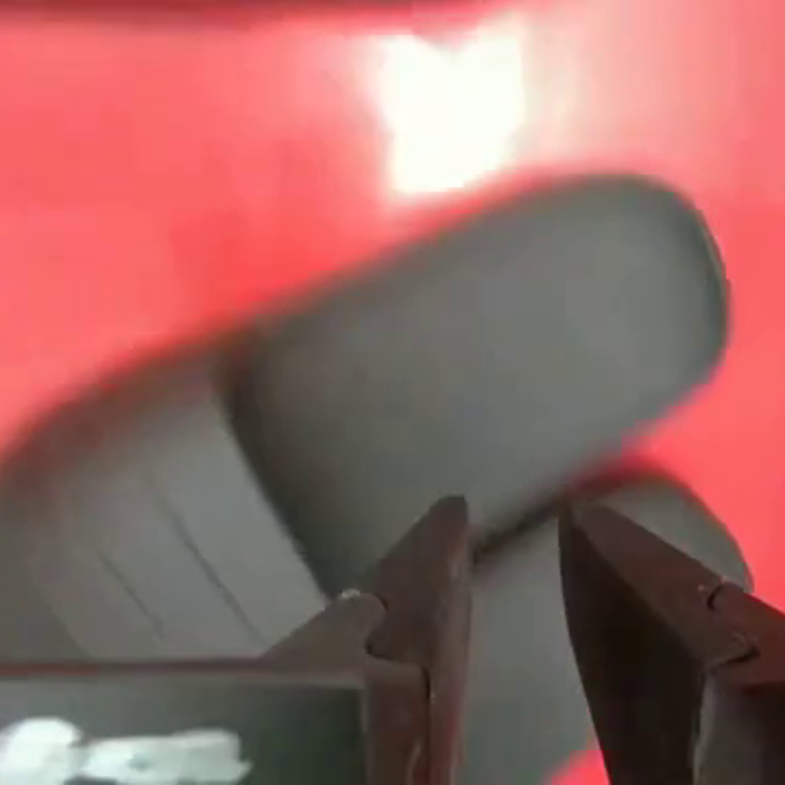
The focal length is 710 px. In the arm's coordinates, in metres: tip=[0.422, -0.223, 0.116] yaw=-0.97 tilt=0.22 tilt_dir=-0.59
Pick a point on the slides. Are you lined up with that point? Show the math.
Slides: pixel (469, 373)
Spot straight below the gripper: (426, 384)
Error right in the image ≈ 0.012 m
Error up in the image ≈ 0.002 m
Image right, in the arm's axes = (cos(yaw), sin(yaw)) = (cos(-0.97), sin(-0.97)) = (0.565, -0.825)
Image up, in the arm's axes = (-sin(yaw), cos(yaw)) = (0.825, 0.565)
Move = error right * image right + error up * image up = 0.012 * (0.565, -0.825) + 0.002 * (0.825, 0.565) = (0.008, -0.009) m
Goal = tip + move = (0.422, -0.223) + (0.008, -0.009) = (0.430, -0.232) m
Length of the move = sqrt(0.008^2 + (-0.009)^2) = 0.012 m
Lined up (within 0.02 m)? 0.012 < 0.02, so yes
